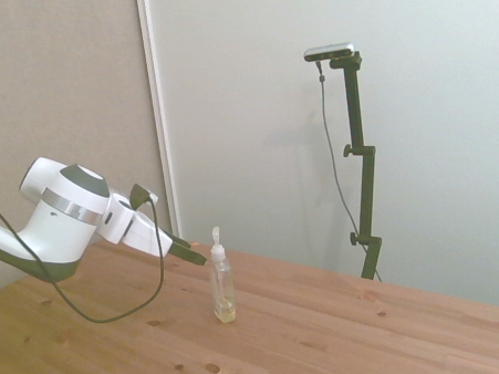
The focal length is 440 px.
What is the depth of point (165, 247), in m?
0.73
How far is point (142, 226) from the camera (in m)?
0.72
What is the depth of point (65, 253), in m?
0.64
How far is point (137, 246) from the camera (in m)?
0.72
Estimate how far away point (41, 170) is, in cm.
69.6
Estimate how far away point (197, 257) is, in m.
0.81
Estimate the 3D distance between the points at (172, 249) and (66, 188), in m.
0.23
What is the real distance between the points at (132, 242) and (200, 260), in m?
0.16
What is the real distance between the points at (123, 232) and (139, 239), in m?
0.03
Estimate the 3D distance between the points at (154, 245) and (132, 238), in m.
0.04
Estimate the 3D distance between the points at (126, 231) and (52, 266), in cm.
13.7
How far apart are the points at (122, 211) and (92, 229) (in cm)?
6.8
